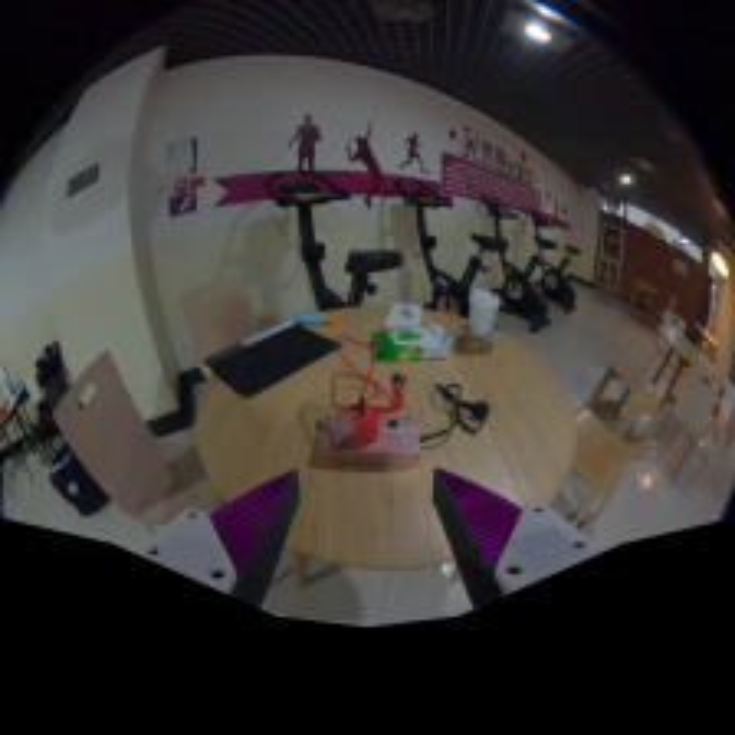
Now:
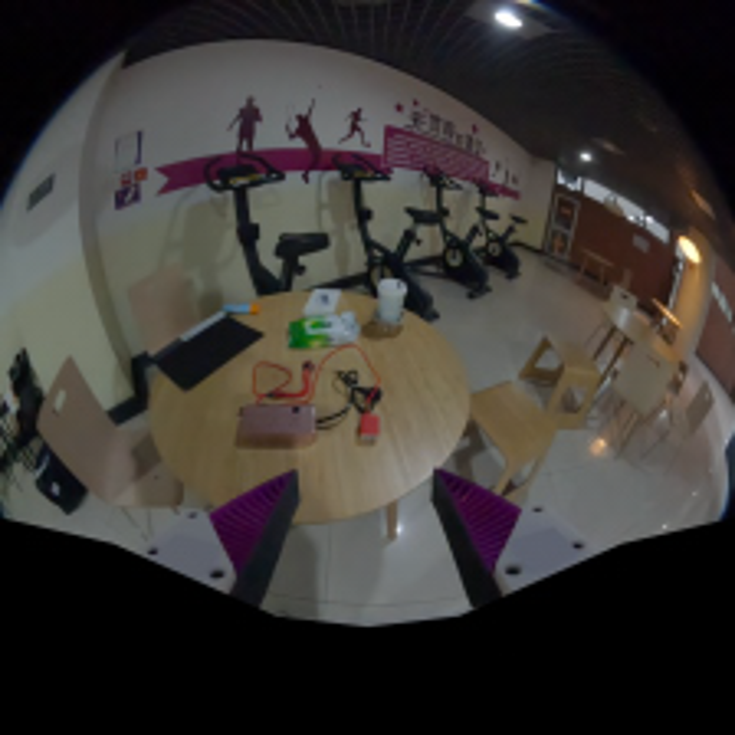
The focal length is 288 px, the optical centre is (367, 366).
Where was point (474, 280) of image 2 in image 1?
[534, 313]
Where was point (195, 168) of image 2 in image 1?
[255, 183]
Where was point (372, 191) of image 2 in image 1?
[434, 219]
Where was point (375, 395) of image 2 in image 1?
[484, 410]
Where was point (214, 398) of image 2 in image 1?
[283, 408]
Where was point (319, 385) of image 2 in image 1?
[414, 399]
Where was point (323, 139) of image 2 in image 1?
[382, 163]
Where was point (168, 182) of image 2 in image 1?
[227, 194]
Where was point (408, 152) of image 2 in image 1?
[465, 181]
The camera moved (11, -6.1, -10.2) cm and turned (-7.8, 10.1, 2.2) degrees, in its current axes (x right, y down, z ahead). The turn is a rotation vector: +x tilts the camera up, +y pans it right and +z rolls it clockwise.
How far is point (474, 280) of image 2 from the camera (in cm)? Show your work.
Match in image 1: (534, 313)
Lens distortion: too large to triangulate
Estimated depth ≈ 329.9 cm
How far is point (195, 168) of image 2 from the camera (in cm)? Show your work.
Match in image 1: (255, 183)
Lens distortion: too large to triangulate
Estimated depth ≈ 134.8 cm
